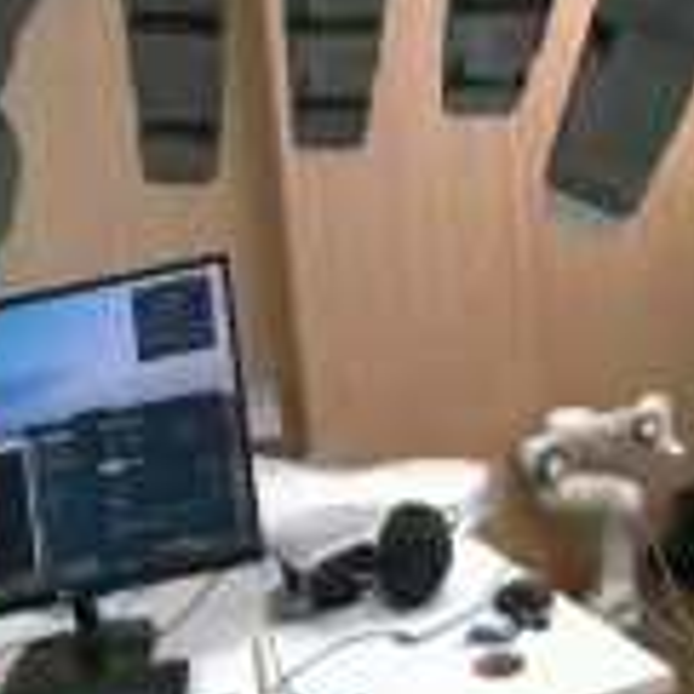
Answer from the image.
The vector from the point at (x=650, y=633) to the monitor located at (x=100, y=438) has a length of 251.1 centimeters.
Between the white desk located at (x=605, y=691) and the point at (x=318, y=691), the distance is 31.6 centimeters.
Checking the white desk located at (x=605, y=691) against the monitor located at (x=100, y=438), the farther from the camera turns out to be the monitor.
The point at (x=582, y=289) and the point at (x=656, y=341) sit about 36.3 centimeters from each other.
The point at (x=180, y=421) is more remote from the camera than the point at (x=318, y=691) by 16.2 centimeters.
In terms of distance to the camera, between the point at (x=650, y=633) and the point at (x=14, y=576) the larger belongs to the point at (x=650, y=633).
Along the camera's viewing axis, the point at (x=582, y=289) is 296.0 centimeters out.
